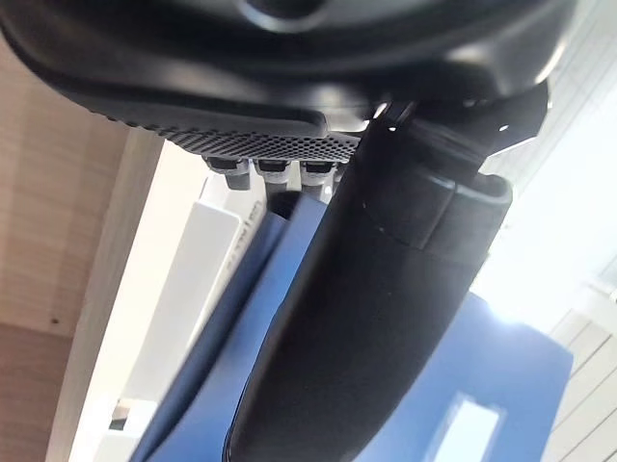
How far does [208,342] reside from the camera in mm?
124

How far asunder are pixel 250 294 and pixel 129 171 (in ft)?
0.313

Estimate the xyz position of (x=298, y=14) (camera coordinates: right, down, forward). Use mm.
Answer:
(-3, -31, 38)

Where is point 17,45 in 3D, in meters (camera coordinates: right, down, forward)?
(-0.045, -0.030, 0.041)

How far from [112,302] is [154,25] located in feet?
0.591

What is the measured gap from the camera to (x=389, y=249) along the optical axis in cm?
5.0

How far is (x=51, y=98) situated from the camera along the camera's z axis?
368mm

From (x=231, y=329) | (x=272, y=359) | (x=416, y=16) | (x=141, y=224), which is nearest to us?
(x=416, y=16)

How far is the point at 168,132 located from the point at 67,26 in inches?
1.01

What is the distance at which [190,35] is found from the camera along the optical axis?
3.8 centimetres

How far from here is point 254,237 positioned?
106 millimetres

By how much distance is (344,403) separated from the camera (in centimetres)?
6.0

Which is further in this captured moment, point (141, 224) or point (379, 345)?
point (141, 224)

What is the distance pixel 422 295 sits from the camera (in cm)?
5.3

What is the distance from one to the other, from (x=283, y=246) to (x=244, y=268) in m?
0.017

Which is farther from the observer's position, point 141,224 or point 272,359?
point 141,224

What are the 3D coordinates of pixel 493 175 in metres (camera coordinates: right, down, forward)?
(0.031, -0.013, 0.052)

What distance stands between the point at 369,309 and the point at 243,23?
0.155 ft

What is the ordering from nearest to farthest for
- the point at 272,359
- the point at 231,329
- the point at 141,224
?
the point at 272,359 < the point at 231,329 < the point at 141,224

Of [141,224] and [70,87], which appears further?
[141,224]

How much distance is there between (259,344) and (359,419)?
0.219ft

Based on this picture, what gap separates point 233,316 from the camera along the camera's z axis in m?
0.120

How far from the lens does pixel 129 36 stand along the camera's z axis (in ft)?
0.126
